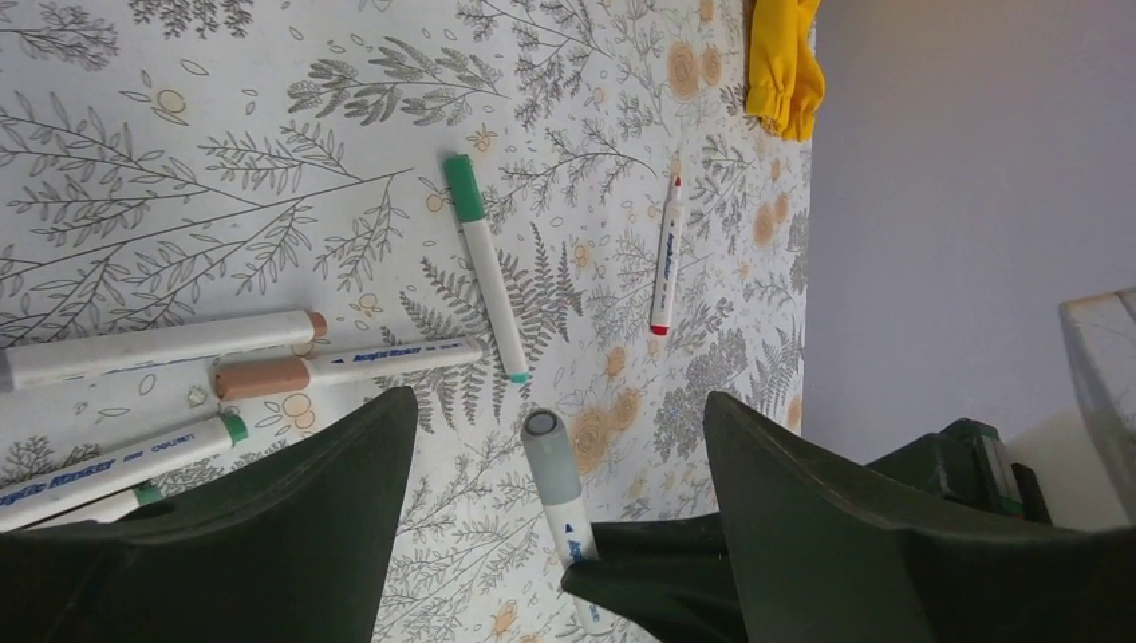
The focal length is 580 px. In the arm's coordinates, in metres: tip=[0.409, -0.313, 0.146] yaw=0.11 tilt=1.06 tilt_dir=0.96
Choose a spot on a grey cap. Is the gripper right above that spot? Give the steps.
Grey cap: pixel (549, 462)
Going straight down, the gripper lands at: (315, 339)
Offset right in the picture: about 0.006 m
Offset up in the picture: about -0.021 m
Picture right, in the arm's axes = (cos(yaw), sin(yaw)) = (cos(0.11), sin(0.11)) = (0.994, 0.110)
Picture up, in the arm's axes = (-sin(yaw), cos(yaw)) = (-0.110, 0.994)
Move = offset right * picture right + offset up * picture up = 0.006 * (0.994, 0.110) + (-0.021) * (-0.110, 0.994) = (0.008, -0.020) m
Goal = tip + move = (0.409, -0.313) + (0.008, -0.020) = (0.417, -0.333) m
Length of the move = sqrt(0.008^2 + (-0.020)^2) = 0.022 m
Lined up (within 0.02 m)? 0.022 >= 0.02, so no
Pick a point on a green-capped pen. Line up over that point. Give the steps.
Green-capped pen: pixel (484, 268)
Going straight down, the gripper lands at: (315, 339)
Offset right in the picture: about 0.083 m
Offset up in the picture: about 0.026 m
Picture right, in the arm's axes = (cos(yaw), sin(yaw)) = (cos(0.11), sin(0.11)) = (0.994, 0.110)
Picture up, in the arm's axes = (-sin(yaw), cos(yaw)) = (-0.110, 0.994)
Move = offset right * picture right + offset up * picture up = 0.083 * (0.994, 0.110) + 0.026 * (-0.110, 0.994) = (0.080, 0.035) m
Goal = tip + move = (0.409, -0.313) + (0.080, 0.035) = (0.489, -0.278) m
Length of the move = sqrt(0.080^2 + 0.035^2) = 0.087 m
Already lined up (within 0.02 m)? 0.087 >= 0.02, so no
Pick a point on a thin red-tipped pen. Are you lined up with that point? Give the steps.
Thin red-tipped pen: pixel (665, 256)
Going straight down, the gripper lands at: (315, 339)
Offset right in the picture: about 0.249 m
Offset up in the picture: about 0.028 m
Picture right, in the arm's axes = (cos(yaw), sin(yaw)) = (cos(0.11), sin(0.11)) = (0.994, 0.110)
Picture up, in the arm's axes = (-sin(yaw), cos(yaw)) = (-0.110, 0.994)
Move = offset right * picture right + offset up * picture up = 0.249 * (0.994, 0.110) + 0.028 * (-0.110, 0.994) = (0.244, 0.055) m
Goal = tip + move = (0.409, -0.313) + (0.244, 0.055) = (0.653, -0.258) m
Length of the move = sqrt(0.244^2 + 0.055^2) = 0.250 m
Lined up (within 0.02 m)? 0.250 >= 0.02, so no
